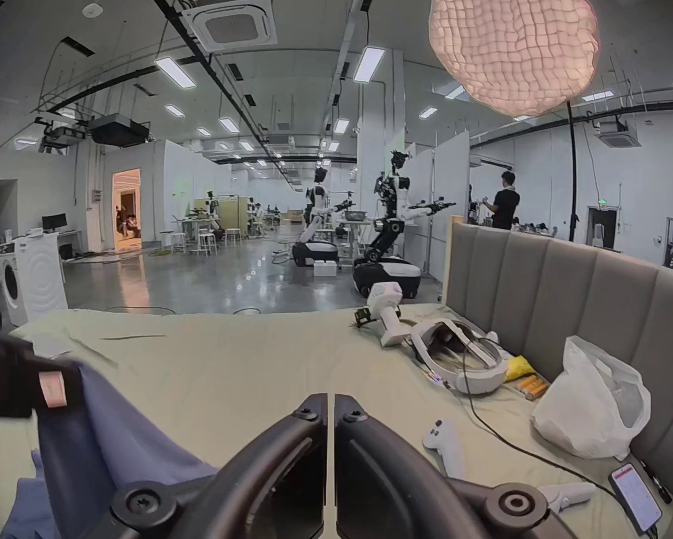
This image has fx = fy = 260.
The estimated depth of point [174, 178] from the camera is 5853 millimetres.
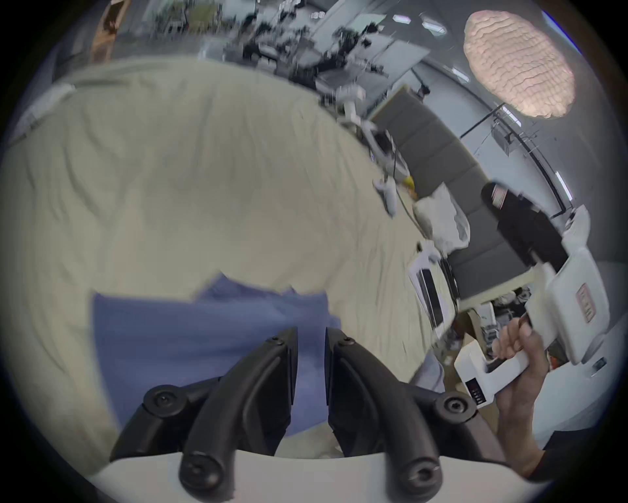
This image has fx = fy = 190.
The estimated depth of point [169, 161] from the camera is 178 millimetres.
